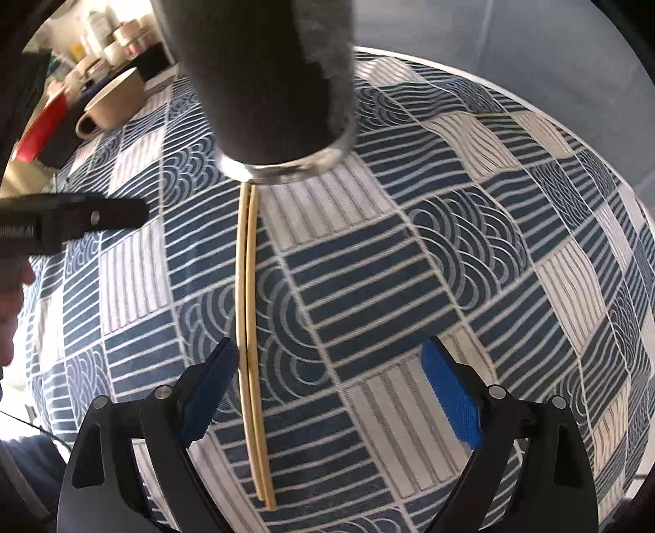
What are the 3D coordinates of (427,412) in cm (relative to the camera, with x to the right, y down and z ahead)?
(4.9, 6.8, 10.2)

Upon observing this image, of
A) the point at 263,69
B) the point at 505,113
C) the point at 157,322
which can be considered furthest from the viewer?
the point at 505,113

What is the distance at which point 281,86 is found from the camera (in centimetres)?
9.8

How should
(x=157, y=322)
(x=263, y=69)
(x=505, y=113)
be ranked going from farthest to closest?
(x=505, y=113) → (x=157, y=322) → (x=263, y=69)

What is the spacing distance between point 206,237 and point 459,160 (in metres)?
0.187

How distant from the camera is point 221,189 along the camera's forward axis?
15.8 cm

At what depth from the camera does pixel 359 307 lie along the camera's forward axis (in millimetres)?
124

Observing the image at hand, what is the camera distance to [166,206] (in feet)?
0.515

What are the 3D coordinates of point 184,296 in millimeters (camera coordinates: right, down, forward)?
(-84, 14, 131)

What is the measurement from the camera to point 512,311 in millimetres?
117

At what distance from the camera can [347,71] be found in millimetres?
108

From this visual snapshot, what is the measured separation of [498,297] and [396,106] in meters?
0.180

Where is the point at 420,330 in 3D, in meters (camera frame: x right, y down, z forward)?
(0.047, 0.029, 0.118)

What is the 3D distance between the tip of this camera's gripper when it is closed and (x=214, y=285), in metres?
0.071

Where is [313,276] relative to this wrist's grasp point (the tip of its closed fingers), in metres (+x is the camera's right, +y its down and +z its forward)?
(-0.008, -0.035, 0.002)

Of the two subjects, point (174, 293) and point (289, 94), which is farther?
point (174, 293)

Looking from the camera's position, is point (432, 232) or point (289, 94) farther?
point (432, 232)

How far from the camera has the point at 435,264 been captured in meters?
0.130

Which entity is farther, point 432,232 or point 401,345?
point 432,232

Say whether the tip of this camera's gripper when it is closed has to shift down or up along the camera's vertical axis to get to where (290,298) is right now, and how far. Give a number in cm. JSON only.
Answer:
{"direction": "up", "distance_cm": 2.3}

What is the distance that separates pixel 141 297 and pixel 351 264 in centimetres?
13.5

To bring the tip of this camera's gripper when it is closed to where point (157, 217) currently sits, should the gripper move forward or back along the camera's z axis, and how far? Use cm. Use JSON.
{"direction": "forward", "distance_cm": 2.5}

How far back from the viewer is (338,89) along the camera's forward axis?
0.374 ft

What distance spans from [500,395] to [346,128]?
171 mm

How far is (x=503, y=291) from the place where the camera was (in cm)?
12.1

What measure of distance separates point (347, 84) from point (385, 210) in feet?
0.263

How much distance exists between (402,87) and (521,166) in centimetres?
14.1
